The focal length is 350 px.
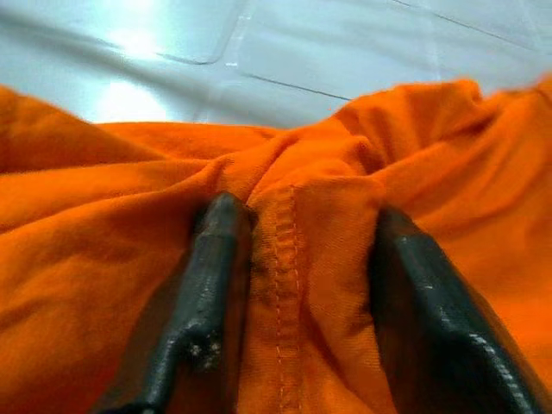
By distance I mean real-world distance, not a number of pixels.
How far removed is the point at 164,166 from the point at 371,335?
68 millimetres

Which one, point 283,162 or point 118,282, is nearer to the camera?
point 118,282

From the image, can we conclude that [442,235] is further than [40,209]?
Yes

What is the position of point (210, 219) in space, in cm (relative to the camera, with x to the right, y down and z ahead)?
(-1.4, 0.4, 7.7)

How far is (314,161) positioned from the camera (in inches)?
3.83

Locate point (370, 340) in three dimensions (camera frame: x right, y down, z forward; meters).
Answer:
(0.021, 0.030, 0.076)

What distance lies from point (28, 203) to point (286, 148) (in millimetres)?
66

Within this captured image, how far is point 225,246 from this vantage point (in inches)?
2.74

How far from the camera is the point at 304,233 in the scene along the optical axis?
8.0cm

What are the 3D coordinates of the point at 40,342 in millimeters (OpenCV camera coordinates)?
(-42, 25, 63)

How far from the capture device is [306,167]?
0.093m

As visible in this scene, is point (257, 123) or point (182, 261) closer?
point (182, 261)

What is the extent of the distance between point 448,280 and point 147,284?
6.2 centimetres

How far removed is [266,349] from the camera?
0.077m

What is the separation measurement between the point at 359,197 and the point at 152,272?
51 millimetres

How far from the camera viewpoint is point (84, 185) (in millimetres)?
85

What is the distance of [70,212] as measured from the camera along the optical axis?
7.6cm

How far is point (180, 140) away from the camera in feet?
0.366

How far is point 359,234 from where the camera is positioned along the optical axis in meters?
0.079

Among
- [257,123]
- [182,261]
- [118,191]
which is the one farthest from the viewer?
[257,123]

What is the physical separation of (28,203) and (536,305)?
13.4 cm

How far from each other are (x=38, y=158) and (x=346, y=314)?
3.32 inches

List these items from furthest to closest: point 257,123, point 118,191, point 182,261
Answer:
1. point 257,123
2. point 118,191
3. point 182,261
